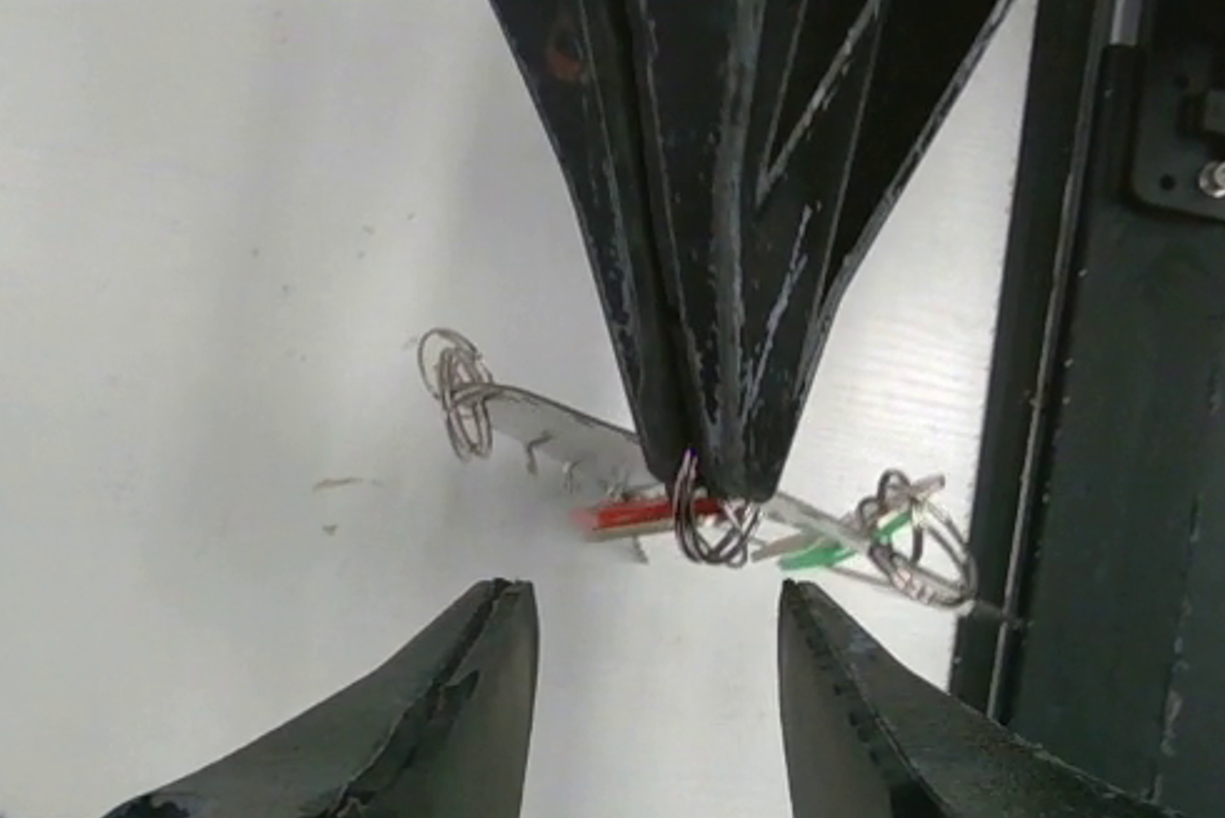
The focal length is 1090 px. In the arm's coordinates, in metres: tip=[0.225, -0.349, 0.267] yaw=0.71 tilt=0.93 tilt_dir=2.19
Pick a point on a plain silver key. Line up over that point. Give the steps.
Plain silver key: at (556, 444)
Spot straight below the gripper: (576, 555)
Error right in the picture ≈ -0.008 m
Error up in the picture ≈ 0.040 m
Picture right, in the arm's axes = (cos(yaw), sin(yaw)) = (cos(0.71), sin(0.71)) = (0.758, 0.652)
Picture up, in the arm's axes = (-sin(yaw), cos(yaw)) = (-0.652, 0.758)
Move = error right × picture right + error up × picture up = -0.008 × (0.758, 0.652) + 0.040 × (-0.652, 0.758) = (-0.032, 0.025) m
Goal = tip + move = (0.225, -0.349) + (-0.032, 0.025) = (0.193, -0.324) m
Length of the move = √((-0.032)² + 0.025²) = 0.041 m
Lined up already (within 0.02 m)? 0.041 ≥ 0.02, so no
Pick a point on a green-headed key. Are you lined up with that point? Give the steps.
Green-headed key: at (821, 551)
Spot straight below the gripper: (576, 555)
Error right in the picture ≈ 0.091 m
Error up in the picture ≈ 0.001 m
Picture right, in the arm's axes = (cos(yaw), sin(yaw)) = (cos(0.71), sin(0.71)) = (0.758, 0.652)
Picture up, in the arm's axes = (-sin(yaw), cos(yaw)) = (-0.652, 0.758)
Move = error right × picture right + error up × picture up = 0.091 × (0.758, 0.652) + 0.001 × (-0.652, 0.758) = (0.068, 0.060) m
Goal = tip + move = (0.225, -0.349) + (0.068, 0.060) = (0.293, -0.289) m
Length of the move = √(0.068² + 0.060²) = 0.091 m
Lined up (within 0.02 m)? 0.091 ≥ 0.02, so no
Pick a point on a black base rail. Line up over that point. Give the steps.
Black base rail: at (1091, 363)
Spot straight below the gripper: (576, 555)
Error right in the picture ≈ 0.198 m
Error up in the picture ≈ 0.074 m
Picture right, in the arm's axes = (cos(yaw), sin(yaw)) = (cos(0.71), sin(0.71)) = (0.758, 0.652)
Picture up, in the arm's axes = (-sin(yaw), cos(yaw)) = (-0.652, 0.758)
Move = error right × picture right + error up × picture up = 0.198 × (0.758, 0.652) + 0.074 × (-0.652, 0.758) = (0.102, 0.185) m
Goal = tip + move = (0.225, -0.349) + (0.102, 0.185) = (0.327, -0.164) m
Length of the move = √(0.102² + 0.185²) = 0.211 m
Lined up already (within 0.02 m)? 0.211 ≥ 0.02, so no
